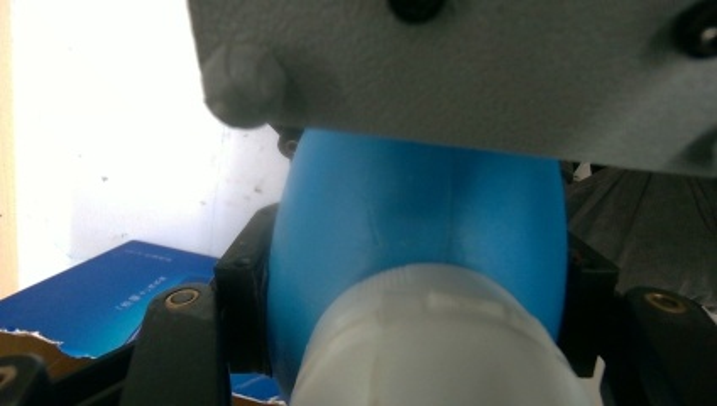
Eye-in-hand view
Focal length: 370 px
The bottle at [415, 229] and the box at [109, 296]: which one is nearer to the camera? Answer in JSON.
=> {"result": "bottle"}
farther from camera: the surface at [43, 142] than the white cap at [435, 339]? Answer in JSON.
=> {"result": true}
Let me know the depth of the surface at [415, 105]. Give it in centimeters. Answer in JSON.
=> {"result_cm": 5}
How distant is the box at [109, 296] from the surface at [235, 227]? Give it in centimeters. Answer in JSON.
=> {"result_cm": 12}
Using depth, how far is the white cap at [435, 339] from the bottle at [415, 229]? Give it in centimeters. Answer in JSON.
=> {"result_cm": 2}
